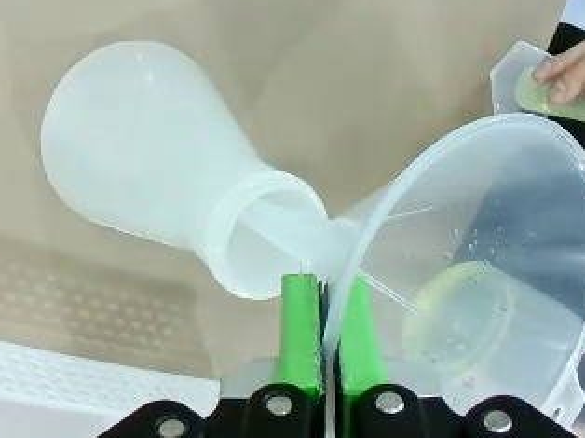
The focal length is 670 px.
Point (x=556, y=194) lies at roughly 6.8 in from the camera.
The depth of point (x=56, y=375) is 14.1 in.
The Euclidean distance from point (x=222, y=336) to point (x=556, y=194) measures 12.7 in.
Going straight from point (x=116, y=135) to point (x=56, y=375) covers 5.9 in.
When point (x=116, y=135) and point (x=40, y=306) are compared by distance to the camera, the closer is point (x=116, y=135).
